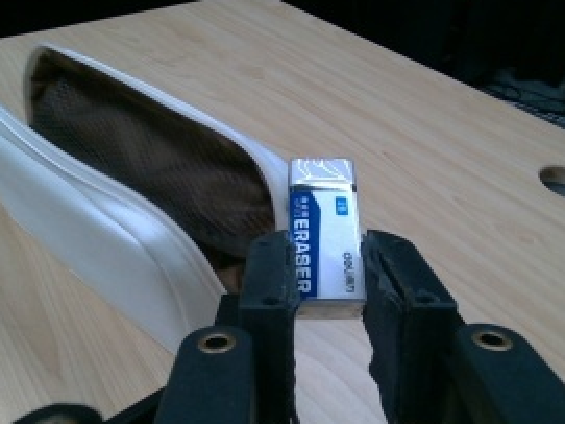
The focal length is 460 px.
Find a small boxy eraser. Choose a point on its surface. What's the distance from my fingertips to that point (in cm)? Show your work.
Where the fingertips would meet: at (327, 262), depth ≈ 11.2 cm
Small boxy eraser: at (324, 237), depth ≈ 9.3 cm
Forward = object depth − fingertip depth = 9.3 − 11.2 = -1.9 cm
Right of the fingertips ≈ -0.2 cm
Down from the fingertips ≈ -0.6 cm
Straight-line distance = √(forward² + right² + down²) = √((-1.9)² + (-0.2)² + (-0.6)²) = 2.0 cm
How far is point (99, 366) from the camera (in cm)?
23.3
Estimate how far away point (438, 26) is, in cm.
156.8
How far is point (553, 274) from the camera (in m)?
0.301
